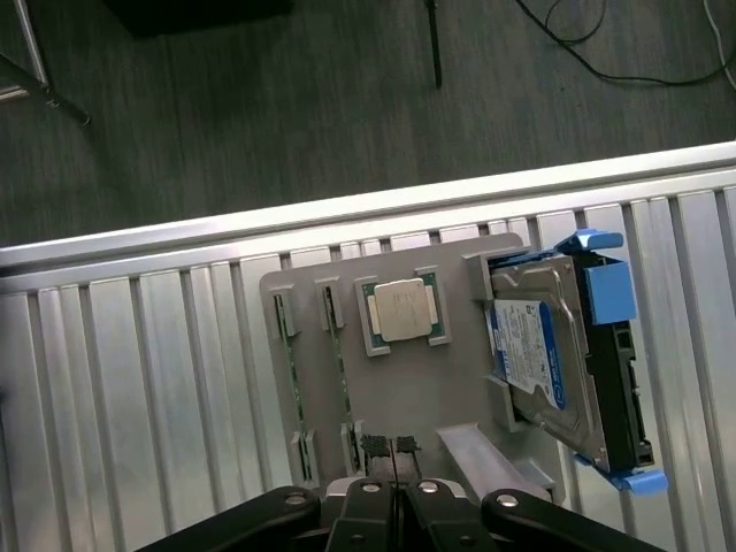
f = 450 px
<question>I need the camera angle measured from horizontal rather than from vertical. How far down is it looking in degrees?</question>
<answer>87</answer>
